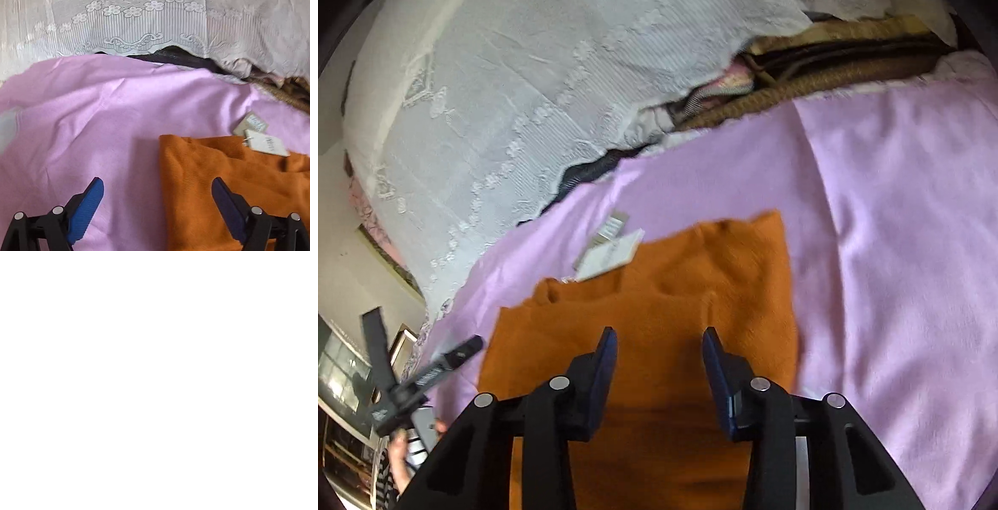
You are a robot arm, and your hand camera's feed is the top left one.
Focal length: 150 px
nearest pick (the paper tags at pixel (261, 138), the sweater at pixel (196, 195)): The sweater.
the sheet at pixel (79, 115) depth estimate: 18.7 centimetres.
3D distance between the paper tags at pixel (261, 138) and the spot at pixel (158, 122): 17.6 centimetres.
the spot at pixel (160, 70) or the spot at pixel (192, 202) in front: The spot at pixel (192, 202).
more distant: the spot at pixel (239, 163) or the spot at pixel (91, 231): The spot at pixel (239, 163).
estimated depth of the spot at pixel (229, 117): 24.4 centimetres.
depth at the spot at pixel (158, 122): 22.5 centimetres.
